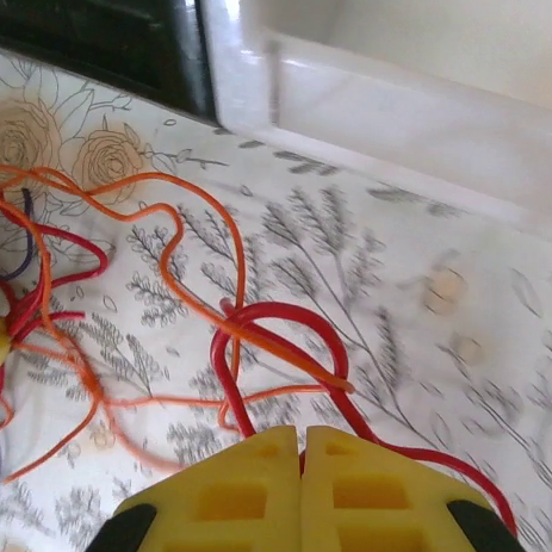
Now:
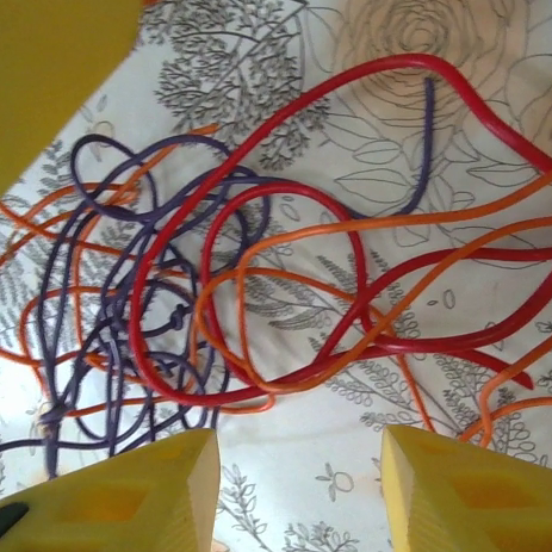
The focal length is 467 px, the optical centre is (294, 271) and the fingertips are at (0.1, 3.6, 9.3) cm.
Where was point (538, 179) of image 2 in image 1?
[88, 205]
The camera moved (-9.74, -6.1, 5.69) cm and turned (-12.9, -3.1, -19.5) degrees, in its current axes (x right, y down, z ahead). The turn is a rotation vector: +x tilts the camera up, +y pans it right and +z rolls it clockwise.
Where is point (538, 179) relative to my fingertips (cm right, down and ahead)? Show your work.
Match in image 1: (88, 205)
Lens distortion: small
Corrected for the turn = (88, 205) rotated by (12.9, 3.1, 19.5) degrees = (157, 31)
Disparity in x = 157 − 538 = -381 px
Pixels from centre = 157 − 294 = -137 px
Depth = (focal length × move right − pixels from centre × move ahead) / disparity = (467 × (-9.74) − (-137) × 5.69) / (-381) = (-4548.58 − (-779.53)) / (-381) = -3769.05 / (-381) = 9.9 cm
Right of the camera = (x − centre x) × depth / focal length = (538 − 294) × 9.9 / 467 = 5.2 cm
Down from the camera = (y − centre y) × depth / focal length = (179 − 271) × 9.9 / 467 = -2.0 cm
Offset = (right, down, depth) − fingertips = (5.2, -2.0, 9.9) − (0.1, 3.6, 9.3) = (5.1, -5.6, 0.6) cm
Is that point where the fingertips would close? no
